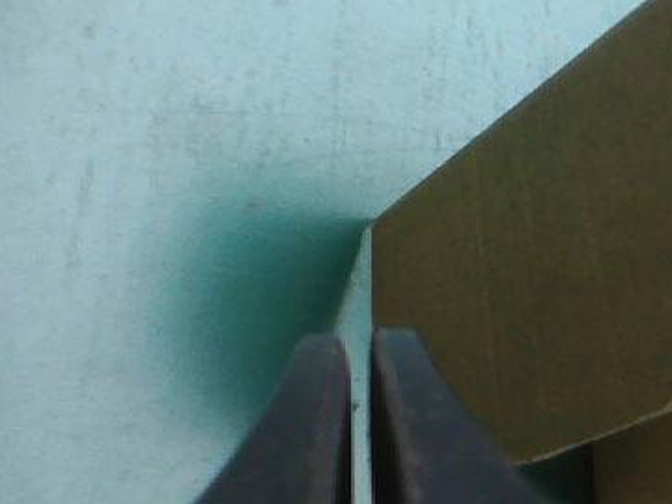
Operator: What's the depth of the point at (x=107, y=232) in this frame? A rough figure will do.
Robot: 0.29 m
Operator: Checking: how far is the point at (x=280, y=364) from my camera right now? A rough figure will do.
Robot: 0.32 m
Operator: Am I right that the point at (x=447, y=45) is closer to the camera than the point at (x=430, y=476), or not? Write 1 for yes and 0 for no.
Robot: 0
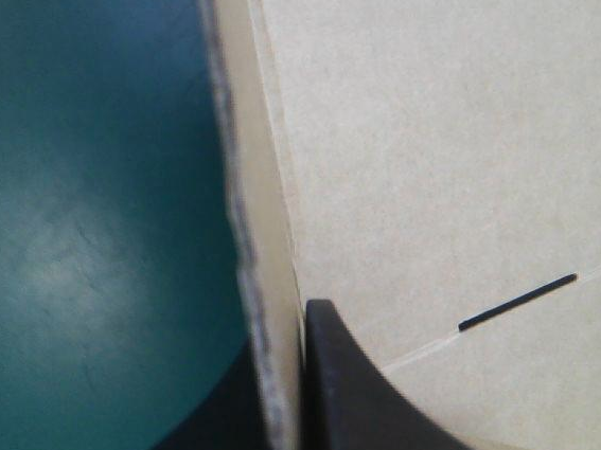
Operator: What's the depth of the point at (x=66, y=430) in this frame? A rough figure will do.
Robot: 0.23 m
Operator: Checking: how far is the point at (x=140, y=14) from my camera right now? A rough figure will do.
Robot: 0.19 m
Operator: Am I right that the point at (x=565, y=131) is closer to the camera than the point at (x=1, y=0), or not? Write 1 for yes and 0 for no.
Robot: 0
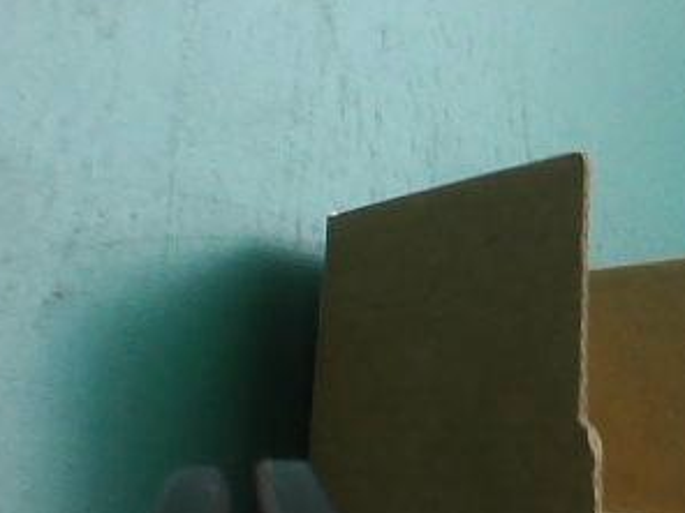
Operator: What's the depth of the point at (x=174, y=296) in this frame? A rough figure will do.
Robot: 0.32 m
Operator: Checking: how far is the point at (x=96, y=377) from my camera right now? A rough figure will do.
Robot: 0.30 m
